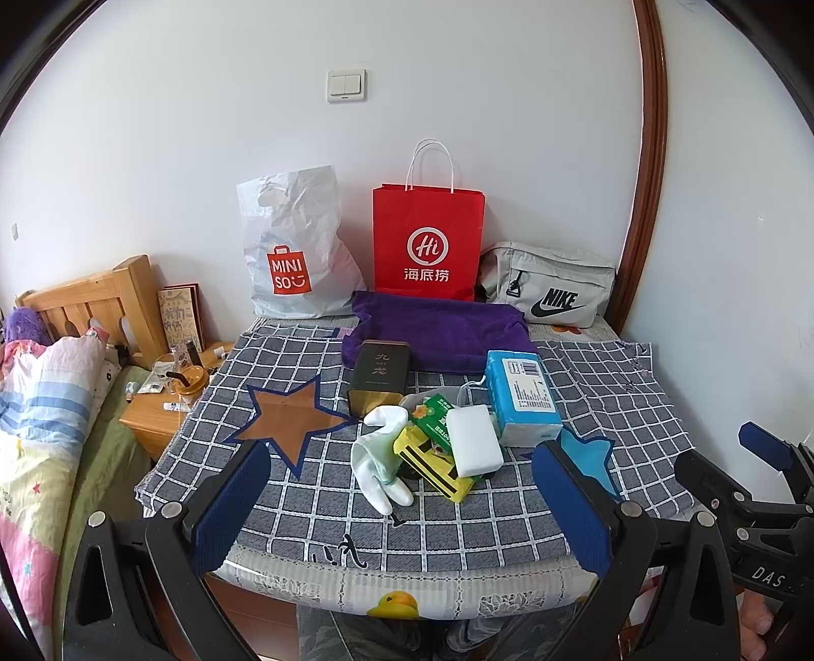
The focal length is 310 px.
- What width must the gripper clear to close on the white sponge block? Reply in plain English.
- My estimate is 56 millimetres.
- Give me the direct distance from the green packet at pixel x=433, y=413 to the brown star at pixel x=293, y=416. Reply in plain English.
- Roughly 212 millimetres in a straight line.
- I'm trying to tell which is farther from the camera, the yellow packet at pixel x=433, y=464 or the blue tissue pack. Reply in plain English.
- The blue tissue pack.
